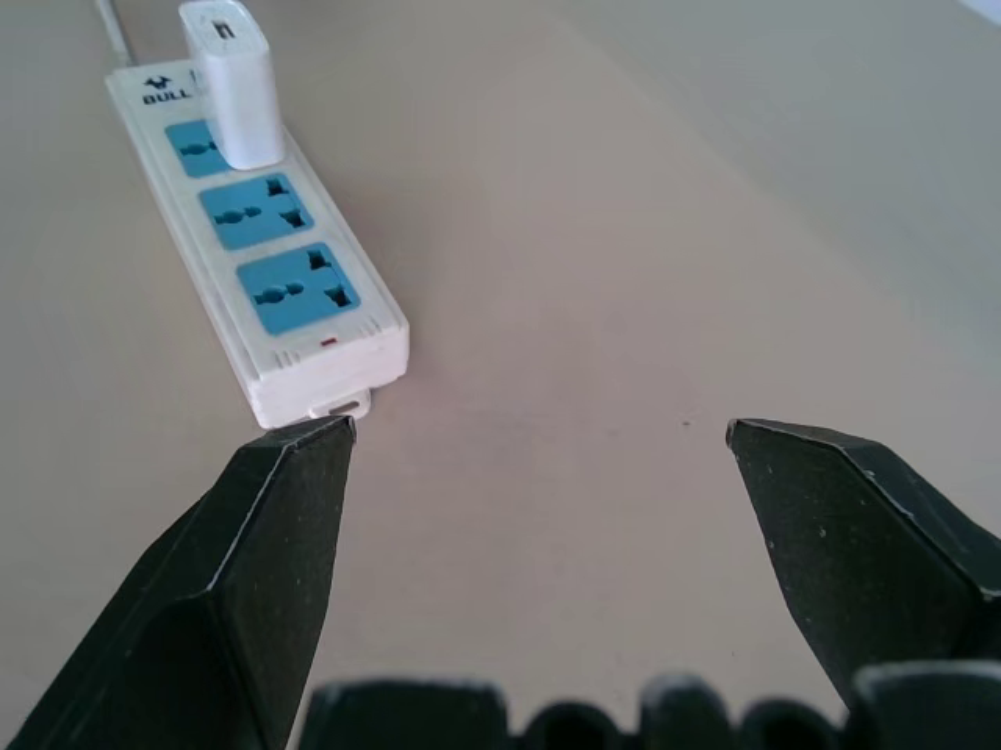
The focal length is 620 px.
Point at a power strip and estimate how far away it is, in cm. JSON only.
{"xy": [310, 327], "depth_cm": 20.6}
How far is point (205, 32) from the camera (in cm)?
21.5
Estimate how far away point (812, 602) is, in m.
0.080
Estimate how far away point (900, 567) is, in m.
0.065
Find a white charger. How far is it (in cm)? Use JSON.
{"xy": [227, 46], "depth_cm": 21.3}
